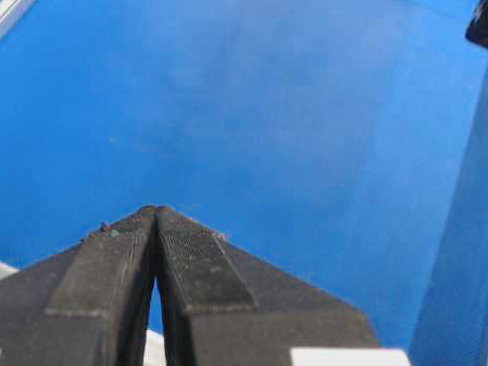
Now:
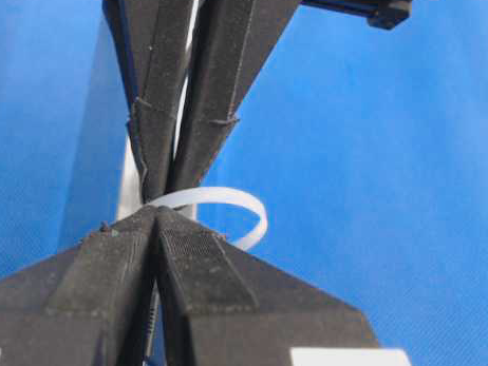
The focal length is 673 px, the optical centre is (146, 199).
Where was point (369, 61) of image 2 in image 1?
out of view
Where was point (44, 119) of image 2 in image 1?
[406, 207]
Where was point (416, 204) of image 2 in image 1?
out of view
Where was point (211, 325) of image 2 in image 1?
on the gripper
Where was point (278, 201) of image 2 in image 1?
out of view
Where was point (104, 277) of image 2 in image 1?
on the gripper
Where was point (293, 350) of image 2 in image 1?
on the gripper
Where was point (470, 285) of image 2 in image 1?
out of view
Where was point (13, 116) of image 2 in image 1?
[372, 194]
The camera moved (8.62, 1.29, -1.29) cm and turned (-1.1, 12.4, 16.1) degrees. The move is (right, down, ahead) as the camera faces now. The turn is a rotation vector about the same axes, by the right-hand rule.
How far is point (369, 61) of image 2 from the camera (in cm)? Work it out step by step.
Match in image 1: out of view, so can't triangulate
Depth by eye ≈ 33.5 cm
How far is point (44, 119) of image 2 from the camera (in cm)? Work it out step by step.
Match in image 1: (406, 207)
Lens distortion: small
Without the rotation = (406, 207) rotated by (1.1, -12.4, -16.1) degrees = (242, 145)
Disparity in x = 242 − 44 = 198 px
Pixels from centre = 242 − 146 = 96 px
Depth = (focal length × move right − pixels from centre × move ahead) / disparity = (673 × 8.62 − 96 × (-1.29)) / 198 = (5801.26 − (-123.84)) / 198 = 5925.1 / 198 = 29.9 cm
